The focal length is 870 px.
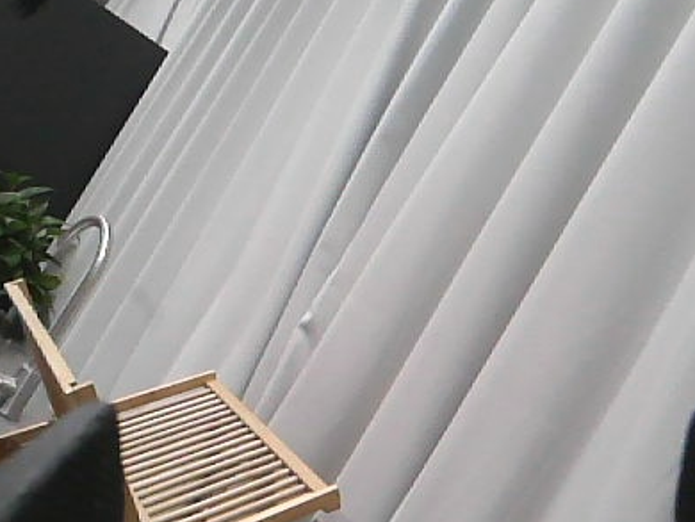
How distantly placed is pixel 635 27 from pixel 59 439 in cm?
99.2

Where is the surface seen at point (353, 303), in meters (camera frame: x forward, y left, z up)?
(1.170, -0.009, -0.057)

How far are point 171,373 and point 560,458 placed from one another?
2.872 ft

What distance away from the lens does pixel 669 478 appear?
0.72 metres

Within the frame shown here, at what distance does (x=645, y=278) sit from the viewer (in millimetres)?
837

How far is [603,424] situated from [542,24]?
0.55 m

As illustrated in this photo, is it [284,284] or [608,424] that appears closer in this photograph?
[608,424]

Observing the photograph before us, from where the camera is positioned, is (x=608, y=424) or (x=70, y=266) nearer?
(x=608, y=424)

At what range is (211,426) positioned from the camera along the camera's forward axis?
1196 mm

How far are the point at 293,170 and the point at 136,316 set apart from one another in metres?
0.52

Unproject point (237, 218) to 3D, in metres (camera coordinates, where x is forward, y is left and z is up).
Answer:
(1.770, 0.219, 0.086)

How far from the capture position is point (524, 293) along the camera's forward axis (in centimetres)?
96.4

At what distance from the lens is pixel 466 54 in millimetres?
1304

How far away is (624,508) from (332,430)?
0.45 meters

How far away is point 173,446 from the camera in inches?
45.11

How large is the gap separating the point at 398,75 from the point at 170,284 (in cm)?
72.4

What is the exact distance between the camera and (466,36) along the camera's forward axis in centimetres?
139.0

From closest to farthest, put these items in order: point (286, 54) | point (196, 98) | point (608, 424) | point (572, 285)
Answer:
point (608, 424) < point (572, 285) < point (286, 54) < point (196, 98)

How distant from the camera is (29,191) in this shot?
7.484ft

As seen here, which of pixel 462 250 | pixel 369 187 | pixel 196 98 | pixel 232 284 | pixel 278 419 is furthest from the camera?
pixel 196 98

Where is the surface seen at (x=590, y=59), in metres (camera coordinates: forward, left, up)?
(0.991, -0.283, 0.235)

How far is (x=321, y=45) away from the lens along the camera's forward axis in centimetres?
190.3

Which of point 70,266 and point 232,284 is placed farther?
point 70,266
